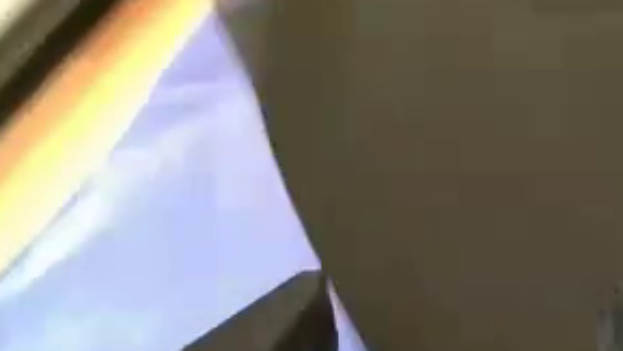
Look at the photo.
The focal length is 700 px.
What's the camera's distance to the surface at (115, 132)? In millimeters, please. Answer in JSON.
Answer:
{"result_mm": 297}
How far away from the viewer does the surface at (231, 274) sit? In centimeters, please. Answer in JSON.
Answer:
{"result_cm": 26.4}
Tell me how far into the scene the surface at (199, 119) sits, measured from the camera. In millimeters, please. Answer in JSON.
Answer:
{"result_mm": 288}
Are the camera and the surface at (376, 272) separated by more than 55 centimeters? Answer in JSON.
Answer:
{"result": false}
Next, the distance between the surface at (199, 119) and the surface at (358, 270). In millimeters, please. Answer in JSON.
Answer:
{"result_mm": 92}
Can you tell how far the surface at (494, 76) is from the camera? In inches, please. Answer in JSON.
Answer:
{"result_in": 10.1}
